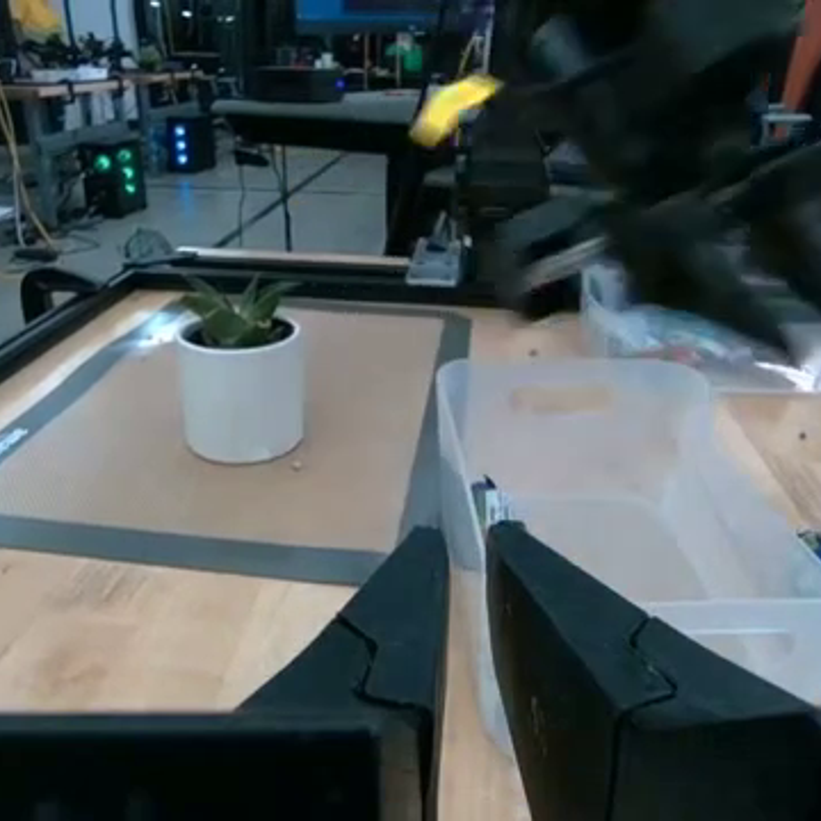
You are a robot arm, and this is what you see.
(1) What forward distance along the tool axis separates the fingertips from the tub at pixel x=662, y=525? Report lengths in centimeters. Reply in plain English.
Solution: The axial distance from the jaws to the tub at pixel x=662, y=525 is 26.2 cm.
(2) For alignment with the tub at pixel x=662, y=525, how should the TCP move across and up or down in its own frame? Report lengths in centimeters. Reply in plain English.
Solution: To line the gripper up with the tub at pixel x=662, y=525 in its own frame, it should move 13.6 cm to the right and 13.7 cm down.
